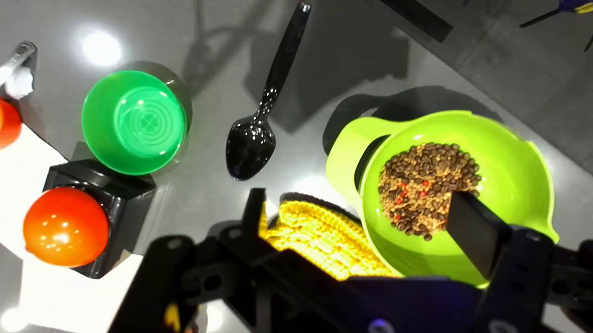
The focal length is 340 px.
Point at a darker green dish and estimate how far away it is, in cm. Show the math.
Position in the image: (148, 122)
Edge pixels: (96, 158), (168, 87)
Size in the image = √((168 − 96)² + (158 − 87)²) = 101 px
True size ≈ 12.1 cm
Distance from the camera = focal length × true size ÷ size in the image = 340 × 12.1 ÷ 101 = 40.7 cm
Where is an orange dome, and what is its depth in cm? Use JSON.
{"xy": [66, 227], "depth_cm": 34.4}
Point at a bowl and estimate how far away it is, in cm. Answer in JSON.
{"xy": [514, 171], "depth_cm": 39.7}
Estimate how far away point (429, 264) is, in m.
0.398
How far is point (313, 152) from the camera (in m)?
0.435
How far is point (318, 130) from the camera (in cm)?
43.1
